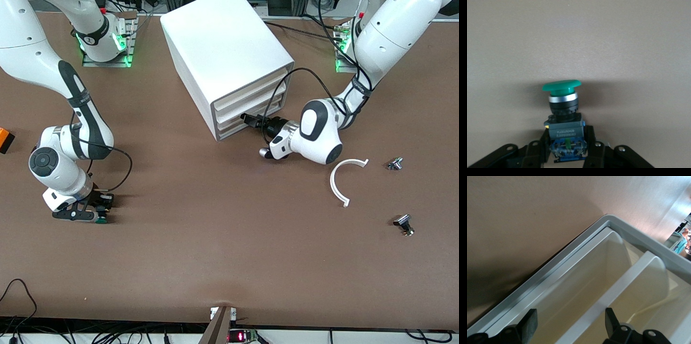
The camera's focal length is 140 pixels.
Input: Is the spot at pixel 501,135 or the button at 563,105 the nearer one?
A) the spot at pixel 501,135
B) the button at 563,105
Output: B
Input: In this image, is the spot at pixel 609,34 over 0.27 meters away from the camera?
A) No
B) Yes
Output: A
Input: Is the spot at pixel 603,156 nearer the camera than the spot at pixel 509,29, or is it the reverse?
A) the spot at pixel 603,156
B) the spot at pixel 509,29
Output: A
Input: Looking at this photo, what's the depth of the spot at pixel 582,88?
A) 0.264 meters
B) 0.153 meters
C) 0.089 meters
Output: B
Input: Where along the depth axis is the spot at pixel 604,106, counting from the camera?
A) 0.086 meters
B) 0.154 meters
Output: B
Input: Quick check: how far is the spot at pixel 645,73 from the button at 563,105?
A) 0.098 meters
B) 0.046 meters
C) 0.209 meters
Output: A
